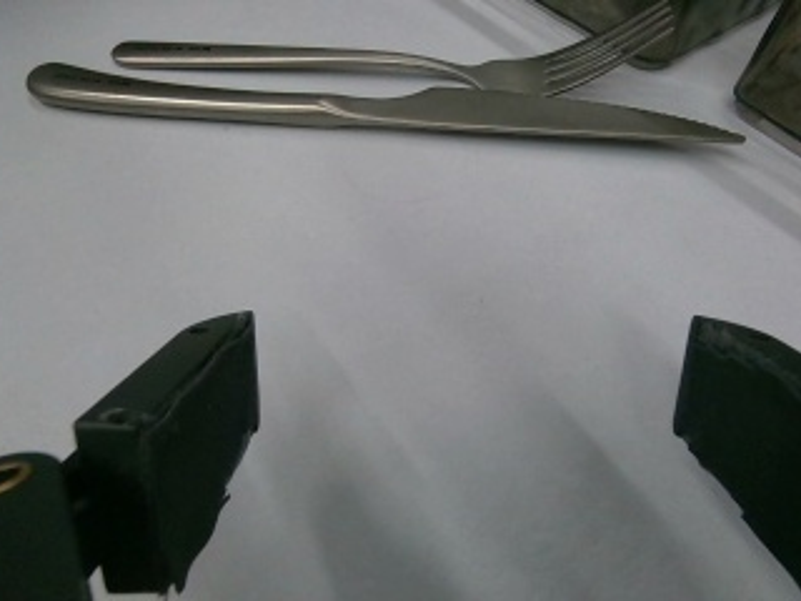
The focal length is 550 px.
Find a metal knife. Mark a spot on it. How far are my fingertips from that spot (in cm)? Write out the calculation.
Where the fingertips would meet: at (455, 332), depth ~ 11.2 cm
Metal knife: at (441, 108), depth ~ 17.1 cm
Ahead = object depth - fingertip depth = 17.1 - 11.2 = 5.9 cm
Right of the fingertips ~ 0.0 cm
Down from the fingertips ~ -6.7 cm
Total distance = sqrt(ahead**2 + right**2 + down**2) = sqrt(5.9**2 + 0.0**2 + (-6.7)**2) = 8.9 cm
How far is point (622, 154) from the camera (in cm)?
16.7
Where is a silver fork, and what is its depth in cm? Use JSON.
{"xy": [546, 73], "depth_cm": 18.2}
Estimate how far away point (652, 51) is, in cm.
18.7
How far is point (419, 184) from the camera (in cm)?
16.0
